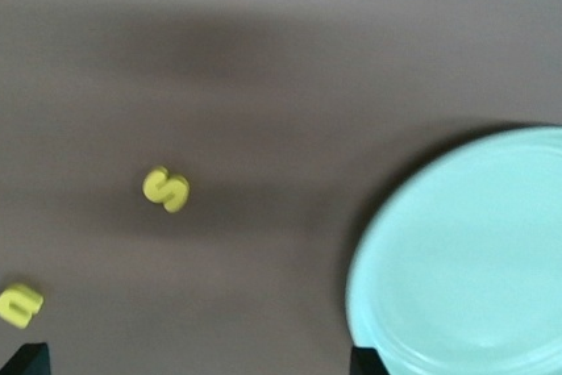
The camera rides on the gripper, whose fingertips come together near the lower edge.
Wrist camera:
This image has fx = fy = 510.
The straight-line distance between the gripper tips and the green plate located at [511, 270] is 23.5 cm.
